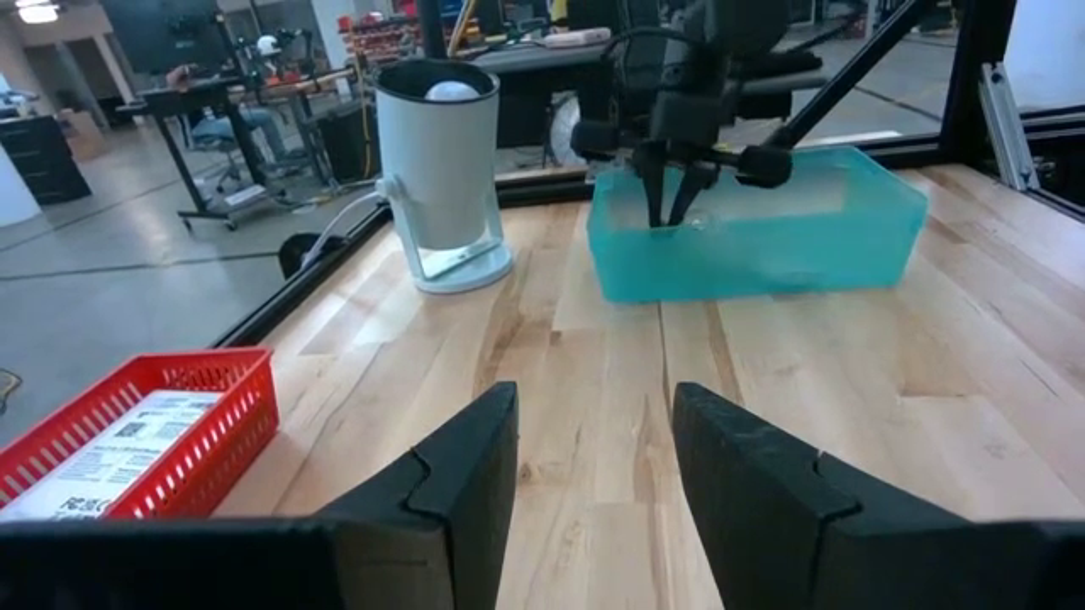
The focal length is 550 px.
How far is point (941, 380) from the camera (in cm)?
41.5
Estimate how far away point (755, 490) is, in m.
0.073
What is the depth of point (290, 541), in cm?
3.5
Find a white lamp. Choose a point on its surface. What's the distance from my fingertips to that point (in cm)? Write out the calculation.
Where the fingertips would meet: pixel (598, 408), depth ≈ 11.0 cm
White lamp: pixel (434, 94), depth ≈ 56.5 cm
Forward = object depth - fingertip depth = 56.5 - 11.0 = 45.5 cm
Right of the fingertips ≈ -12.7 cm
Down from the fingertips ≈ -24.5 cm
Straight-line distance = √(forward² + right² + down²) = √(45.5² + (-12.7)² + (-24.5)²) = 53.2 cm
